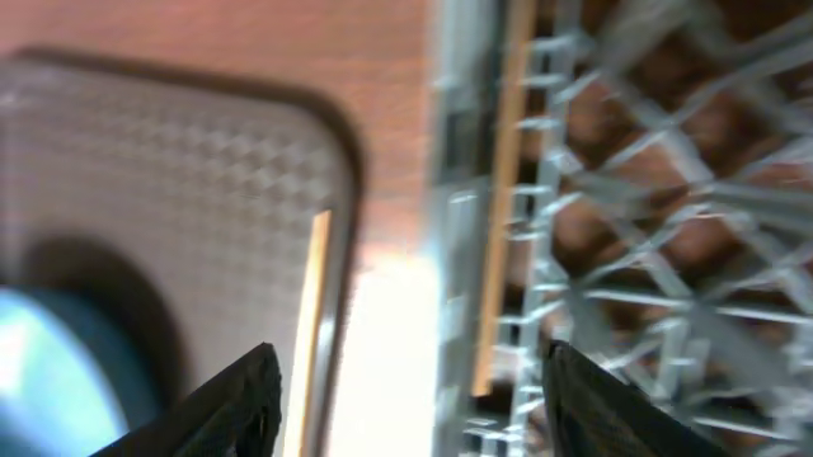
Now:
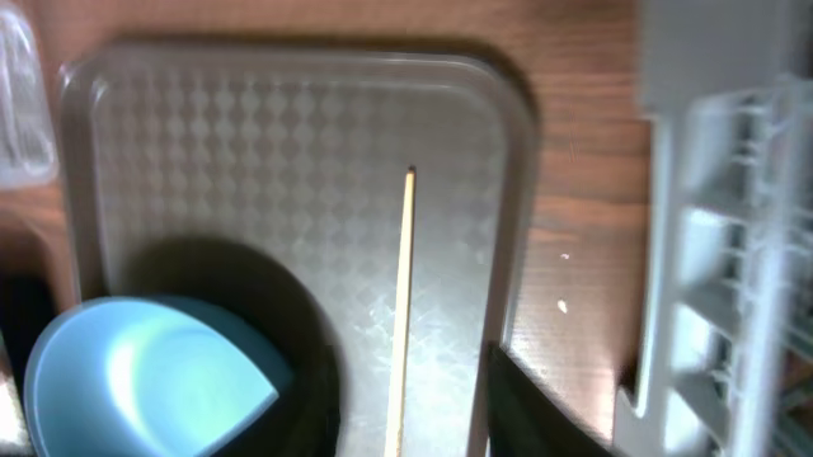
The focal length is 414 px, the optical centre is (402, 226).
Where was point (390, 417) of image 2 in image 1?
hidden
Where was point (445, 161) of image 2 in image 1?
[283, 196]
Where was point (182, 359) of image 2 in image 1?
[63, 349]
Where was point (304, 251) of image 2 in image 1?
[167, 264]
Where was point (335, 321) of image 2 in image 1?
[190, 331]
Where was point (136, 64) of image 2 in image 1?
[41, 78]
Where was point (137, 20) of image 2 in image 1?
[45, 41]
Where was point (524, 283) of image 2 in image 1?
[347, 317]
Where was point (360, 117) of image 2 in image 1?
[216, 148]
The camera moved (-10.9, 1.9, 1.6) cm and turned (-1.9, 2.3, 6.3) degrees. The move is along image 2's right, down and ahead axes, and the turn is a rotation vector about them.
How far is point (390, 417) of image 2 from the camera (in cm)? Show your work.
Match in image 1: hidden, so can't triangulate
Depth by eye: about 27.7 cm
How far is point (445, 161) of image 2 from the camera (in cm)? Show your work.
Match in image 1: (283, 196)
Lens distortion: small
Without the rotation = (283, 196) rotated by (1.9, -2.3, -6.3) degrees = (261, 196)
Parallax in x = 261 - 445 = -184 px
Pixels from centre = 261 - 402 = -141 px
Depth = (focal length * move right - pixels from centre * move ahead) / parallax = (414 * (-10.9) - (-141) * 1.6) / (-184) = (-4512.6 - (-225.6)) / (-184) = -4287 / (-184) = 23.3 cm
